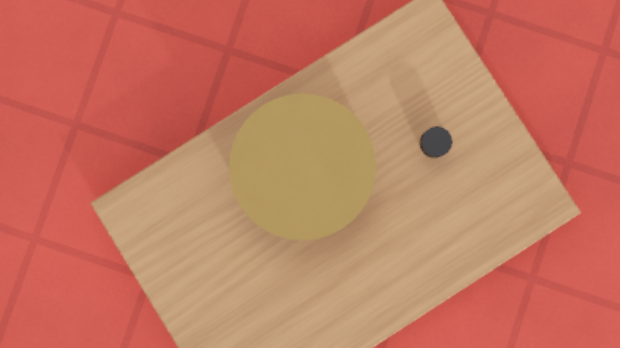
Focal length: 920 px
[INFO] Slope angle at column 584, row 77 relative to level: 0°
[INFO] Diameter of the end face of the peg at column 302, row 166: 4 cm
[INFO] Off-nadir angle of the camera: 3°
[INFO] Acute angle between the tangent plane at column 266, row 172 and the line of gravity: 90°
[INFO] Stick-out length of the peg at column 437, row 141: 1 cm
